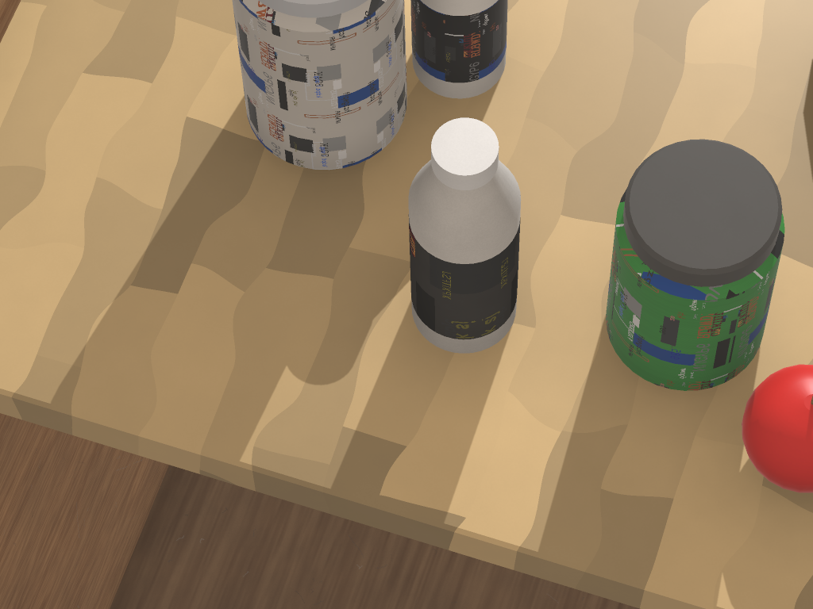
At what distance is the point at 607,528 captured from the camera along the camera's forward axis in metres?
1.272

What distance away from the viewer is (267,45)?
127.2 cm

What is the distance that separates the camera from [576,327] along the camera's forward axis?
1.322 meters

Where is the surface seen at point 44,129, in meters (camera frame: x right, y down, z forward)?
(-0.185, -0.090, 1.380)

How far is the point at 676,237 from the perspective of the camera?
47.58 inches

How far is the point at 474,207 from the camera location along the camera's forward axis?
1209mm

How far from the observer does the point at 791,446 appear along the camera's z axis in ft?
4.059

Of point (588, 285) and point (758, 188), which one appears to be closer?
point (758, 188)

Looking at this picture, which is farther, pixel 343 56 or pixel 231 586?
pixel 231 586

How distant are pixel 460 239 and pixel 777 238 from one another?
145mm

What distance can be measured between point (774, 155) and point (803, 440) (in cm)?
19.0

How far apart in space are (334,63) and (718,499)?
0.902ft

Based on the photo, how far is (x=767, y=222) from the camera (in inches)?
47.69

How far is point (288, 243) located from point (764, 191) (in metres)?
0.256

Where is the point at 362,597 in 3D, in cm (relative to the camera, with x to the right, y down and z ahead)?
(-3.2, 21.5, 198.0)

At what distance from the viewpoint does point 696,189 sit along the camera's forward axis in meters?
1.220

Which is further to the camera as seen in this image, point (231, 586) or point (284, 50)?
point (231, 586)
